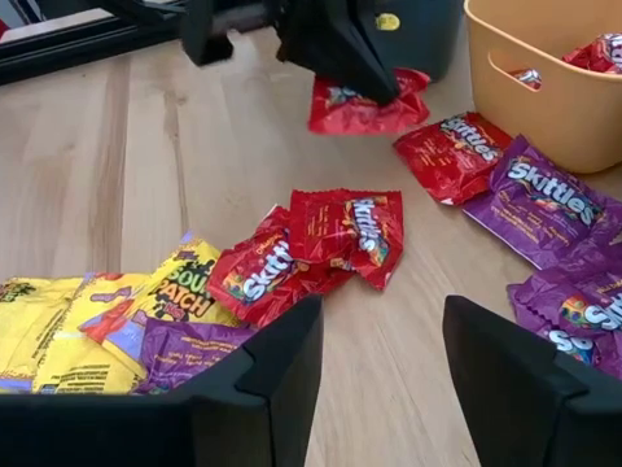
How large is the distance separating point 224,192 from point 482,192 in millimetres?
179

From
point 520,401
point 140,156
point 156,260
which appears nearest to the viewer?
point 520,401

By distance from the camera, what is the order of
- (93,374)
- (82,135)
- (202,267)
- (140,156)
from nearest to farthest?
(93,374)
(202,267)
(140,156)
(82,135)

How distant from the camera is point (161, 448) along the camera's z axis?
1.48 inches

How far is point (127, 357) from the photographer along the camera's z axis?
0.218m

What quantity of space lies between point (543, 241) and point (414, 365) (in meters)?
0.101

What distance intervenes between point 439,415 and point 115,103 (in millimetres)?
415

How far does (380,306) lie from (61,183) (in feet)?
0.935

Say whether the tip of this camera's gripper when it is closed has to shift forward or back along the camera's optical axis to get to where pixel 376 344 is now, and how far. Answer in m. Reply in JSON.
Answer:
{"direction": "forward", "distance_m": 0.105}

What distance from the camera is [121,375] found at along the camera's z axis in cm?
21.4

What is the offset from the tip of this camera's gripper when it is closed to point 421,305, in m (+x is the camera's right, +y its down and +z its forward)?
(0.039, 0.019, 0.115)

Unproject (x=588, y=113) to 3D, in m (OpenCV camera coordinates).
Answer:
(0.153, -0.066, 0.220)

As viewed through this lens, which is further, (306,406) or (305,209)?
(305,209)

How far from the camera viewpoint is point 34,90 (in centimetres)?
49.2

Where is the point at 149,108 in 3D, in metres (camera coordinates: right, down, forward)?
(-0.153, -0.120, 0.419)

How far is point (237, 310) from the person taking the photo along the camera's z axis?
0.223m

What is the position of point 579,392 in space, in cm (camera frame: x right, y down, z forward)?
(3.8, 2.3, 5.7)

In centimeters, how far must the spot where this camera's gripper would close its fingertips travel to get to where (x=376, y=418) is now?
10.4

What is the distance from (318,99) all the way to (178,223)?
12.8 centimetres

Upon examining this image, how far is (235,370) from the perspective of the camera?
0.067m

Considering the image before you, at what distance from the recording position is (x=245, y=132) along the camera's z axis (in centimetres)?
36.1

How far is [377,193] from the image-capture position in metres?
0.281

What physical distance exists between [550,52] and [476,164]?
153mm

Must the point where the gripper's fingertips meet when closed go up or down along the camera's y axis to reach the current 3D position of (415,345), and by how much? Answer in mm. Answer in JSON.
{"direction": "down", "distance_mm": 37}

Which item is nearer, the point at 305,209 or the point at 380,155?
the point at 305,209

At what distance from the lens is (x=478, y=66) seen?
10.99 inches
